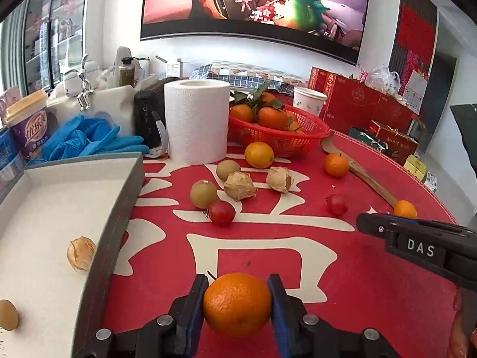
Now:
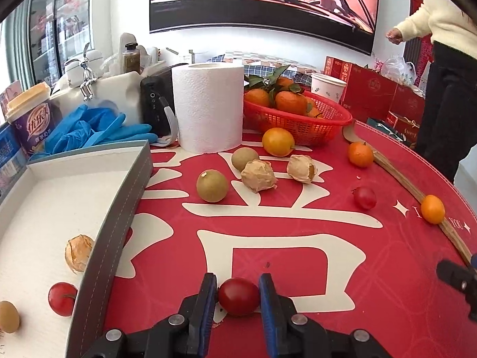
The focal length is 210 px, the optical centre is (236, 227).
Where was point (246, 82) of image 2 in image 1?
[232, 98]
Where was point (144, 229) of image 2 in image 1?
[138, 233]
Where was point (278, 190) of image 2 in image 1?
[258, 198]
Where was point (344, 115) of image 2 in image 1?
[323, 128]
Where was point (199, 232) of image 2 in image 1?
[188, 235]
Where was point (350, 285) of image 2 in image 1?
[323, 281]
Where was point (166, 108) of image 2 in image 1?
[157, 122]
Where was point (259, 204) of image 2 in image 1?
[241, 211]
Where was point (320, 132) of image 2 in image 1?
[298, 145]
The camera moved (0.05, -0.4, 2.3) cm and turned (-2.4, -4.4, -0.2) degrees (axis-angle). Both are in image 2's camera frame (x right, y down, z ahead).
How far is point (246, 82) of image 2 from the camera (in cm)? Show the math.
Same point in image 1: (232, 98)
Lens distortion: too large to triangulate
Depth by eye ≈ 24.2 cm
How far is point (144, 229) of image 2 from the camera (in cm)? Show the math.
Same point in image 1: (138, 233)
Lens distortion: too large to triangulate
Depth by eye ≈ 15.7 cm
